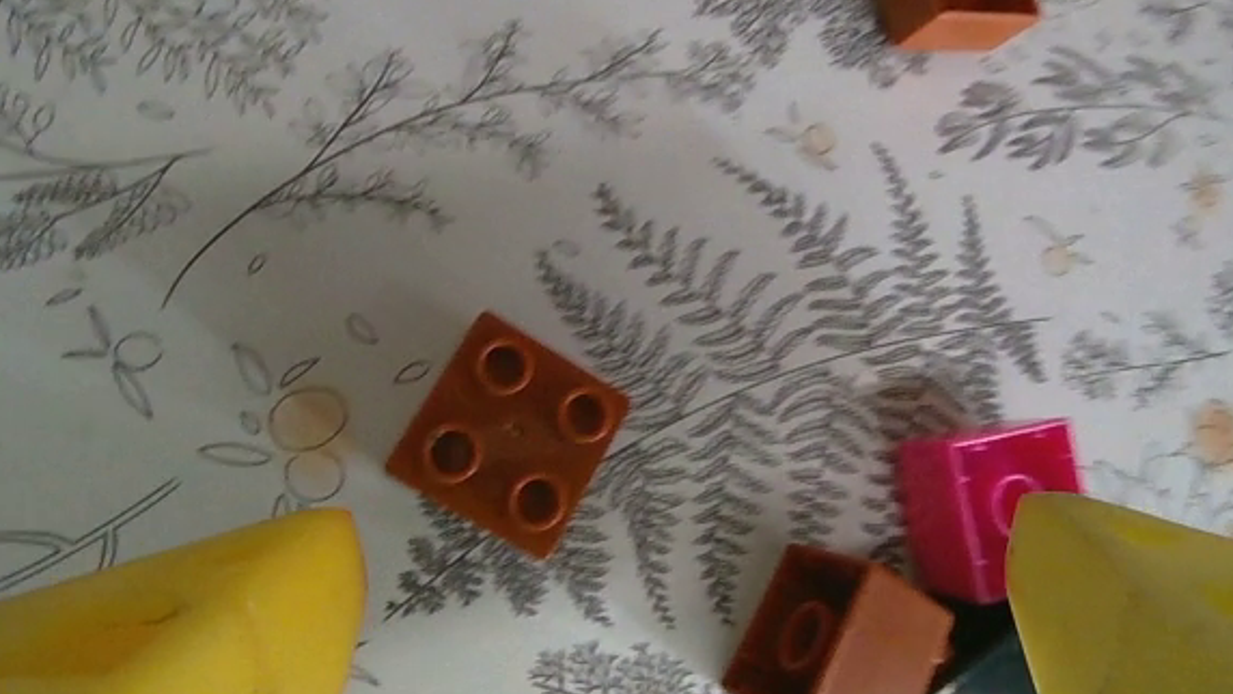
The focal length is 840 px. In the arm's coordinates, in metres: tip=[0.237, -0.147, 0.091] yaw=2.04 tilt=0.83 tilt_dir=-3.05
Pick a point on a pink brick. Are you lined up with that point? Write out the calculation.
Pink brick: at (988, 505)
Spot straight below the gripper: (571, 530)
Error right in the image ≈ 0.086 m
Error up in the image ≈ 0.002 m
Image right, in the arm's axes = (cos(yaw), sin(yaw)) = (cos(2.04), sin(2.04)) = (-0.452, 0.892)
Image up, in the arm's axes = (-sin(yaw), cos(yaw)) = (-0.892, -0.452)
Move = error right × image right + error up × image up = 0.086 × (-0.452, 0.892) + 0.002 × (-0.892, -0.452) = (-0.041, 0.076) m
Target = tip + move = (0.237, -0.147) + (-0.041, 0.076) = (0.196, -0.071) m
Distance to move = √((-0.041)² + 0.076²) = 0.086 m
Lined up (within 0.02 m)? 0.086 ≥ 0.02, so no
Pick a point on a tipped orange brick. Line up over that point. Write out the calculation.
Tipped orange brick: at (837, 649)
Spot straight below the gripper: (571, 530)
Error right in the image ≈ 0.044 m
Error up in the image ≈ -0.020 m
Image right, in the arm's axes = (cos(yaw), sin(yaw)) = (cos(2.04), sin(2.04)) = (-0.452, 0.892)
Image up, in the arm's axes = (-sin(yaw), cos(yaw)) = (-0.892, -0.452)
Move = error right × image right + error up × image up = 0.044 × (-0.452, 0.892) + (-0.020) × (-0.892, -0.452) = (-0.002, 0.048) m
Target = tip + move = (0.237, -0.147) + (-0.002, 0.048) = (0.235, -0.099) m
Distance to move = √((-0.002)² + 0.048²) = 0.048 m
Lined up before moving (within 0.02 m)? 0.048 ≥ 0.02, so no
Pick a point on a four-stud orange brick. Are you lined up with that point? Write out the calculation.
Four-stud orange brick: at (505, 429)
Spot straight below the gripper: (571, 530)
Error right in the image ≈ -0.012 m
Error up in the image ≈ 0.017 m
Image right, in the arm's axes = (cos(yaw), sin(yaw)) = (cos(2.04), sin(2.04)) = (-0.452, 0.892)
Image up, in the arm's axes = (-sin(yaw), cos(yaw)) = (-0.892, -0.452)
Move = error right × image right + error up × image up = -0.012 × (-0.452, 0.892) + 0.017 × (-0.892, -0.452) = (-0.010, -0.018) m
Target = tip + move = (0.237, -0.147) + (-0.010, -0.018) = (0.227, -0.165) m
Distance to move = √((-0.010)² + (-0.018)²) = 0.021 m
Lined up (within 0.02 m)? 0.021 ≥ 0.02, so no
